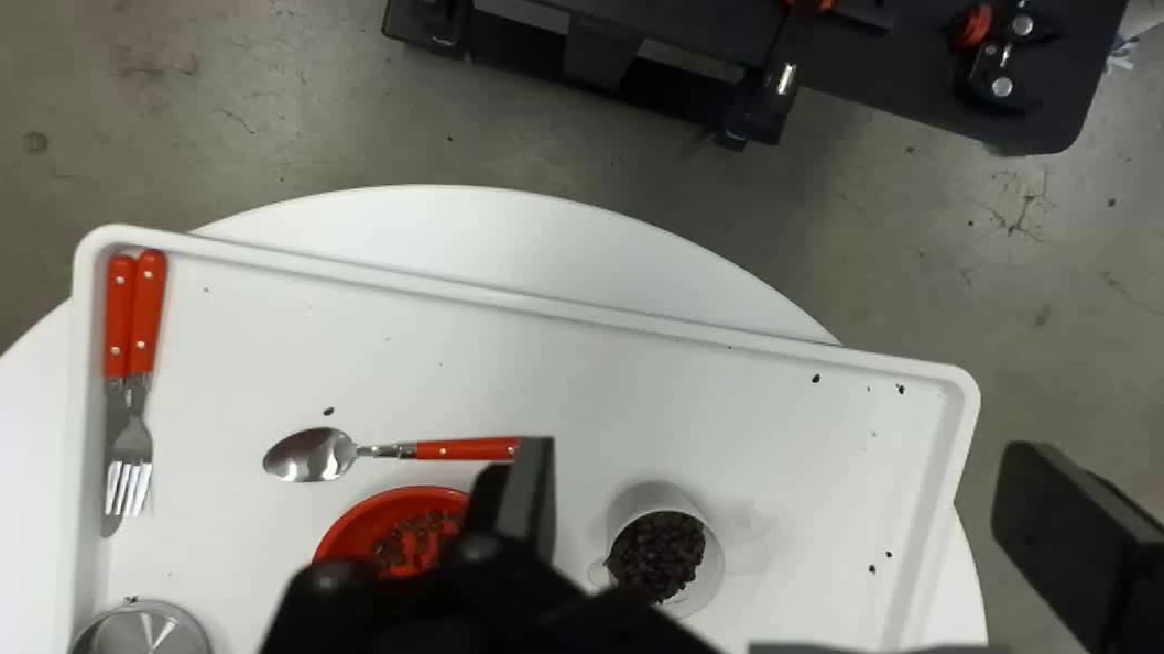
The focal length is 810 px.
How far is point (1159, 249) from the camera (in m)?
1.371
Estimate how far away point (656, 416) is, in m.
0.613
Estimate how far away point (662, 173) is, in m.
1.354
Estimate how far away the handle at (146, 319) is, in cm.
59.1
